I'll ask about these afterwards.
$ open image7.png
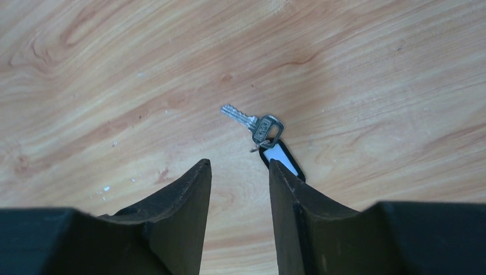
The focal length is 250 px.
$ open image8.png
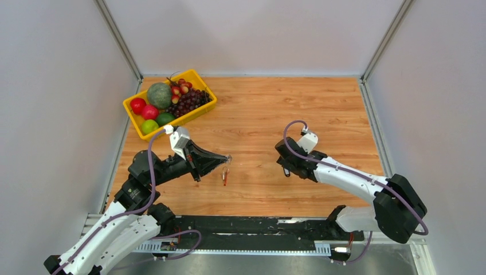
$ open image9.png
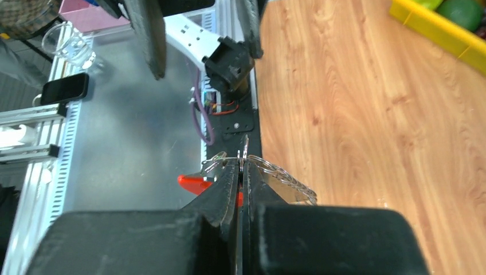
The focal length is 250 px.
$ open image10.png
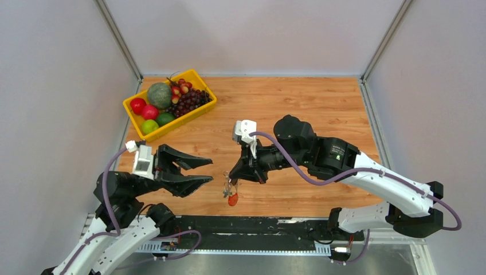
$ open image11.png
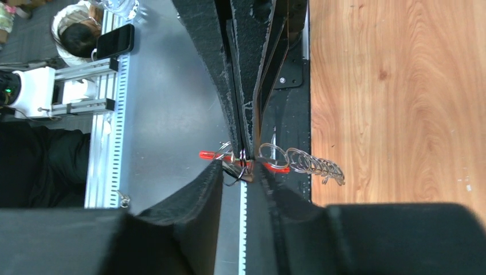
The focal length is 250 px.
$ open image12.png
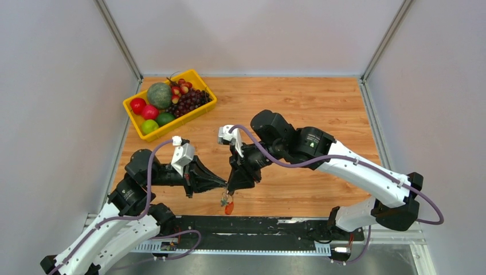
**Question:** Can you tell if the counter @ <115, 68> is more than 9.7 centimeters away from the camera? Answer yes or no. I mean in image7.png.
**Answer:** Yes.

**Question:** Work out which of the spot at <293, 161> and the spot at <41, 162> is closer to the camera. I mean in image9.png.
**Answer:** The spot at <293, 161> is the nearer one.

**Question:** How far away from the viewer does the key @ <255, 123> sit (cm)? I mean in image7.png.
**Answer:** 19.4 centimeters.

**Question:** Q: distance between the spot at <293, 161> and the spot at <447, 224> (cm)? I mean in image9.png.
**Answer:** Somewhere around 27.1 centimeters.

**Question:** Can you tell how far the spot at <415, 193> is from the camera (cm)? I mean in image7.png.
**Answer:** Close to 17.1 centimeters.

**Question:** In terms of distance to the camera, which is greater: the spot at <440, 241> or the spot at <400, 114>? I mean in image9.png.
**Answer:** The spot at <400, 114> is further away.

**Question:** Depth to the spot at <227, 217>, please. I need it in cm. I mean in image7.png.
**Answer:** Around 22.0 centimeters.

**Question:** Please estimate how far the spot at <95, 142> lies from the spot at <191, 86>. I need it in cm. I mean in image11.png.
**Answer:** That's roughly 33.8 centimeters.

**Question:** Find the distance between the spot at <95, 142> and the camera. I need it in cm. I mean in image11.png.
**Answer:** Close to 67.3 centimeters.

